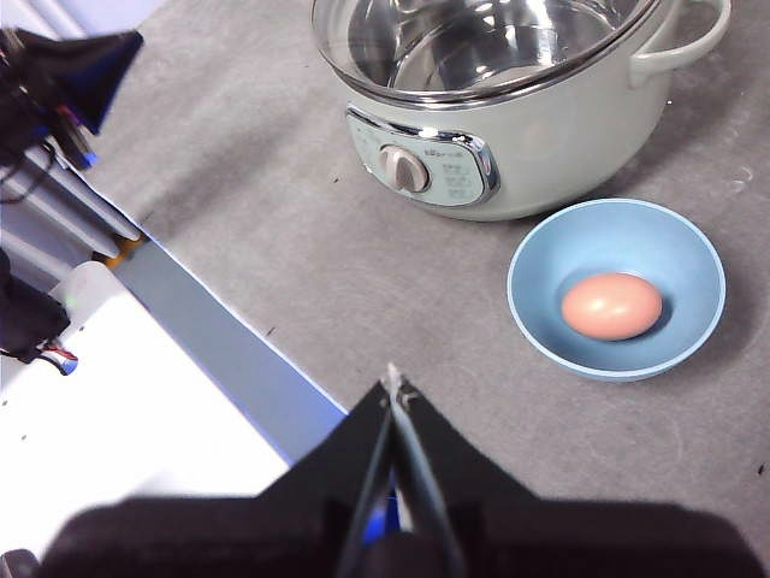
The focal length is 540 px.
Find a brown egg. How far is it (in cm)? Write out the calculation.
Pixel: (612, 305)
Edges: (611, 273), (611, 340)
Size in pixels = 340 - 273 = 67 px
True size ≈ 4.2 cm
Distance = focal length · true size / size in pixels = 540 · 4.2 / 67 = 33.9 cm
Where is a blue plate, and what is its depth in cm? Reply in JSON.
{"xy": [535, 313], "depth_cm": 35.9}
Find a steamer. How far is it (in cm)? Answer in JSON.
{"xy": [505, 121], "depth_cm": 32.2}
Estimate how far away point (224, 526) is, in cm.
5.4
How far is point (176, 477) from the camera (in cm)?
41.5
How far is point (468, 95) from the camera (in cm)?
31.2
